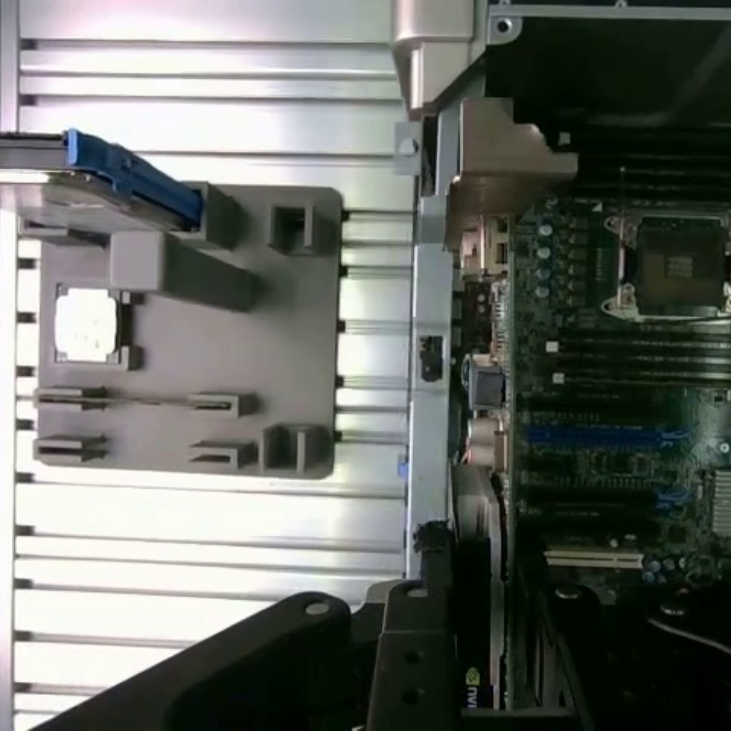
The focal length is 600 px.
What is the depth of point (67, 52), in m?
0.436
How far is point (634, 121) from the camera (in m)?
0.397
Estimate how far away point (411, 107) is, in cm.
26.9
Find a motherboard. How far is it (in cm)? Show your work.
Location: (698, 343)
Endpoints: (698, 201), (702, 584)
Size in pixels = √((702 − 698)² + (584 − 201)²) = 383 px
Actual size ≈ 26.0 cm
Depth = focal length × actual size / size in pixels = 600 × 26.0 / 383 = 40.7 cm
